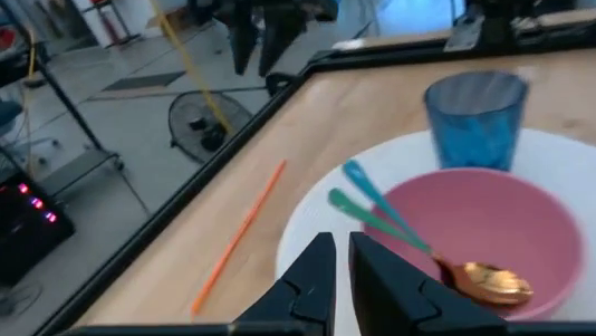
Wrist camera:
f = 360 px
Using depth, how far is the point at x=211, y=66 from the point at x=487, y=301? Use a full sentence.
The estimated distance from the point at x=487, y=301 to the point at x=211, y=66 is 184.2 inches.
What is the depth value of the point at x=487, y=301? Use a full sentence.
Judging by eye, the point at x=487, y=301 is 10.3 inches from the camera.
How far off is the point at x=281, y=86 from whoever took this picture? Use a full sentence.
The depth at the point at x=281, y=86 is 30.6 inches.
